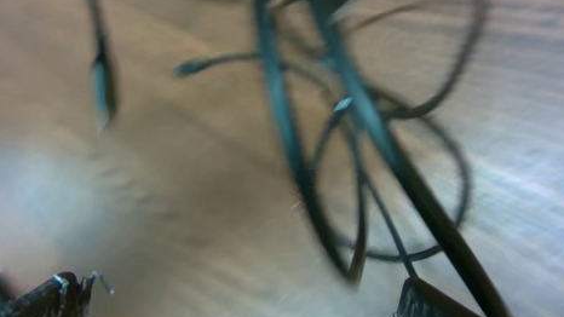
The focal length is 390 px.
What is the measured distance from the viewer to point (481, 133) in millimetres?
275

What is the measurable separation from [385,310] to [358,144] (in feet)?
0.391

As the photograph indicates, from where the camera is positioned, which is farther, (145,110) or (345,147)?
(145,110)

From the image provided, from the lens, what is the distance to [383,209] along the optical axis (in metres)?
0.291

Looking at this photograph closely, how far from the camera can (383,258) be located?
285 millimetres

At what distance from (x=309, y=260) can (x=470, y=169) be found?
0.130 m

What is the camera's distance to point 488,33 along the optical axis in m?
0.284

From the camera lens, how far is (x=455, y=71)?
0.945 ft

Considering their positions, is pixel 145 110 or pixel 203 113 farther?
pixel 145 110

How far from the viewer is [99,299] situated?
0.386 metres

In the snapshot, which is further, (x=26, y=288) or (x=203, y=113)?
(x=26, y=288)

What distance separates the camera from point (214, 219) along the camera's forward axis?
34.7 cm

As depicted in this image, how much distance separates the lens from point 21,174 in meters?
0.478

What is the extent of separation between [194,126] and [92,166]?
14.3 cm

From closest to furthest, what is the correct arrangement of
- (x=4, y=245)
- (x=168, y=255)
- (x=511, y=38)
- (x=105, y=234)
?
(x=511, y=38) → (x=168, y=255) → (x=105, y=234) → (x=4, y=245)

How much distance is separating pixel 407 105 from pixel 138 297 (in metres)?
0.294

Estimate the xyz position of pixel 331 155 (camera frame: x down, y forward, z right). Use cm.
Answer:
(-0.3, 31.4, 3.8)

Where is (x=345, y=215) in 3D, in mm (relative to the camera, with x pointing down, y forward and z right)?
(43, 301, 47)

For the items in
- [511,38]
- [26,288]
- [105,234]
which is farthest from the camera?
[26,288]

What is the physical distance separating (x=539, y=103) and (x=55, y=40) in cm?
54.0

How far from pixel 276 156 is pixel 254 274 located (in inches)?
3.87

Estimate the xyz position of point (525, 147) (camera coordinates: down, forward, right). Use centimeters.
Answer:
(-0.7, 26.3, 15.5)

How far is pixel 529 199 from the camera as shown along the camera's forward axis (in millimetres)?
257
